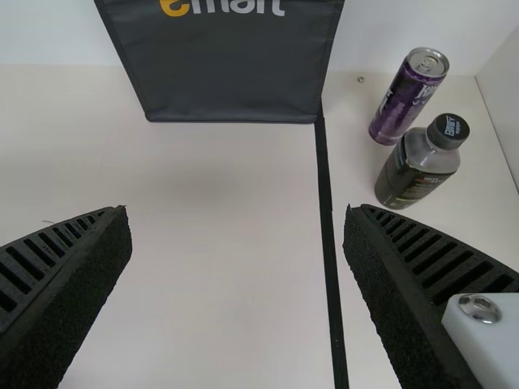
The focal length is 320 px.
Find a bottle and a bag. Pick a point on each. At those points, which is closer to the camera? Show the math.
Bottle: at (424, 158), depth ≈ 37.4 cm
Bag: at (203, 60), depth ≈ 45.0 cm
Compare the depths: 37.4 < 45.0
Closer: bottle
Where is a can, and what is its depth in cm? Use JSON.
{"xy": [424, 68], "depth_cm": 40.7}
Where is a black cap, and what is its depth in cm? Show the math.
Position in the image: (448, 131)
Edge pixels: (435, 145), (461, 117)
Size in the image = √((461 − 435)² + (145 − 117)²) = 38 px
True size ≈ 4.2 cm
Distance from the camera = focal length × true size ÷ size in the image = 320 × 4.2 ÷ 38 = 35.4 cm
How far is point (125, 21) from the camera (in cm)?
38.6
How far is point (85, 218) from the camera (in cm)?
10.1
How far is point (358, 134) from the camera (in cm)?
54.3
